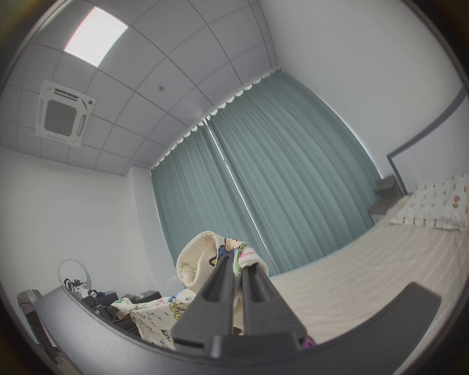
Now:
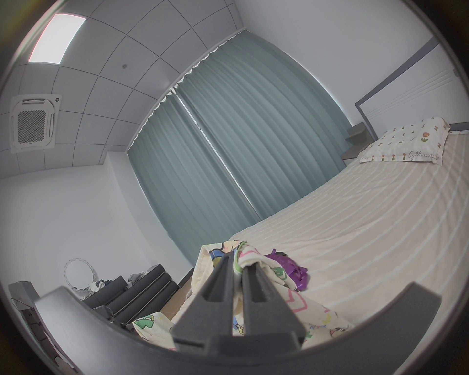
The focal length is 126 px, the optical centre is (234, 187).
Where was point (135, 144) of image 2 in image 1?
[160, 165]
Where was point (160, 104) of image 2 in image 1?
[191, 133]
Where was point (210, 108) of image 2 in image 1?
[240, 146]
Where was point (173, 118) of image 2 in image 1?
[201, 149]
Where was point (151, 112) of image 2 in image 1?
[181, 138]
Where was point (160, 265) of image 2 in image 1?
[158, 293]
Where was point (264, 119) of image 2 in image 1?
[293, 166]
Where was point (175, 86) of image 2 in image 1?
[207, 118]
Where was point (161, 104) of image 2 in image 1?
[192, 133]
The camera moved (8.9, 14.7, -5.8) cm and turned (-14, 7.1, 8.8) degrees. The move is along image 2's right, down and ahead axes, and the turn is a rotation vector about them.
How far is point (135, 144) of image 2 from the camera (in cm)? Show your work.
Same point in image 1: (160, 165)
Lens distortion: too large to triangulate
Estimated depth ≈ 210.0 cm
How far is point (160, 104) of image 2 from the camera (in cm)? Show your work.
Same point in image 1: (191, 133)
Lens distortion: too large to triangulate
Estimated depth ≈ 179.2 cm
